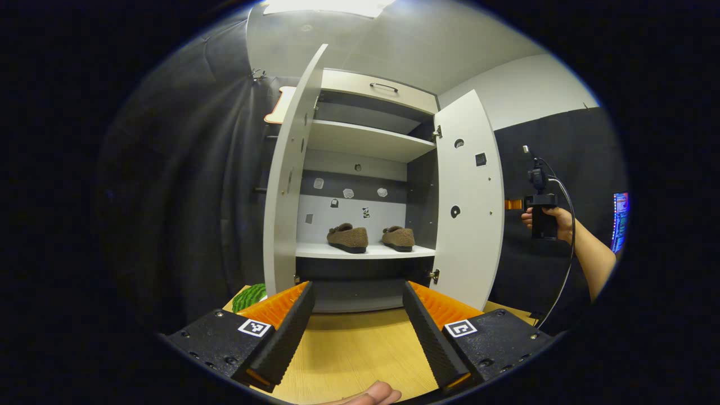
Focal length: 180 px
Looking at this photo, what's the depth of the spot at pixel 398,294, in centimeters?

Depth: 61.9cm.

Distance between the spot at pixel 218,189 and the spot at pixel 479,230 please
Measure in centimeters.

Roughly 94.9cm.

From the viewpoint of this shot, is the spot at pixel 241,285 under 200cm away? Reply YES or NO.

YES.

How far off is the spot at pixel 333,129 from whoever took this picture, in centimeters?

56.3cm or so.

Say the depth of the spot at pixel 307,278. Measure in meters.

Estimated at 0.733m.

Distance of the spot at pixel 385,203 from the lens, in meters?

That's 0.819m.

